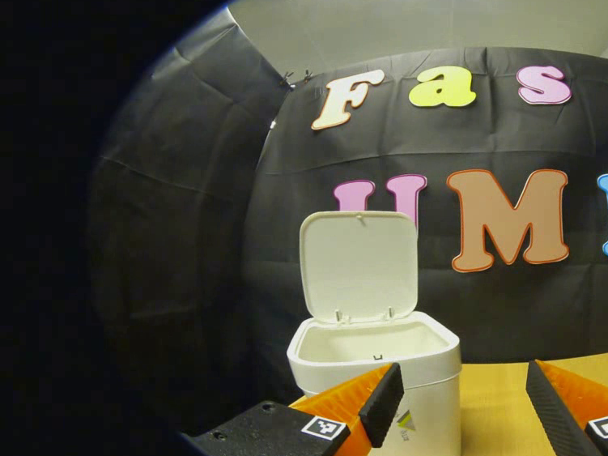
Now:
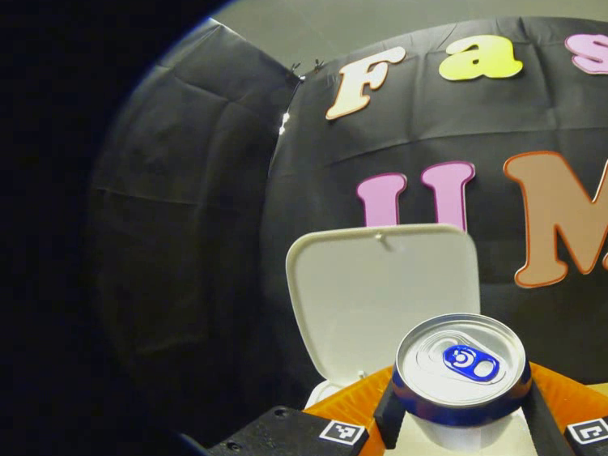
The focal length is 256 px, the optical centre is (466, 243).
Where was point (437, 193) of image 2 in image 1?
[397, 198]
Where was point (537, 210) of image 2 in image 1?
[469, 213]
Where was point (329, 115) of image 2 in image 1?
[314, 126]
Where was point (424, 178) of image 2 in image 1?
[388, 186]
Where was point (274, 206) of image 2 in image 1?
[260, 200]
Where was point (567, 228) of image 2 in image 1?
[493, 227]
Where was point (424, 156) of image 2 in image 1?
[390, 168]
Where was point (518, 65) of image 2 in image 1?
[472, 96]
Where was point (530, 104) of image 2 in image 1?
[476, 130]
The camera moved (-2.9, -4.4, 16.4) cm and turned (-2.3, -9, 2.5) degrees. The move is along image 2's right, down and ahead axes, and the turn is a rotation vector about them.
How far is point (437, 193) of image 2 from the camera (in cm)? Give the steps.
Same point in image 1: (397, 198)
Lens distortion: too large to triangulate
Depth by eye ≈ 54.3 cm
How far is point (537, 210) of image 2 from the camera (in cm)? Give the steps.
Same point in image 1: (469, 213)
Lens distortion: too large to triangulate
Depth by eye ≈ 48.2 cm
